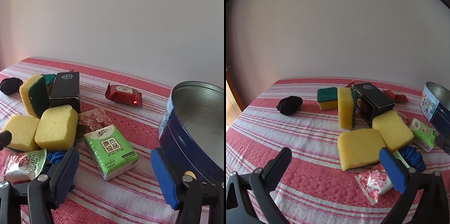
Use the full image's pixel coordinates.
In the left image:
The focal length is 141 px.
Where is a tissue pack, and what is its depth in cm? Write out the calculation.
Position in the image: (111, 154)
Edges: (93, 159), (127, 141)
Span in pixels = sqrt((127 - 93)^2 + (159 - 141)^2) = 38 px
Physical span ≈ 4.7 cm
Depth = focal length * physical span / span in pixels = 141 * 4.7 / 38 = 17.4 cm
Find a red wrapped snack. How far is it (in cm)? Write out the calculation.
Position in the image: (124, 94)
Edges: (105, 91), (142, 98)
Span in pixels = sqrt((142 - 105)^2 + (98 - 91)^2) = 38 px
Physical span ≈ 7.3 cm
Depth = focal length * physical span / span in pixels = 141 * 7.3 / 38 = 27.1 cm
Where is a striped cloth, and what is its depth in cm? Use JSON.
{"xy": [113, 219], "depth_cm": 11.4}
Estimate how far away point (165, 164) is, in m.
0.08
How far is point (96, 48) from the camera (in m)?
0.38
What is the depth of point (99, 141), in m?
0.17
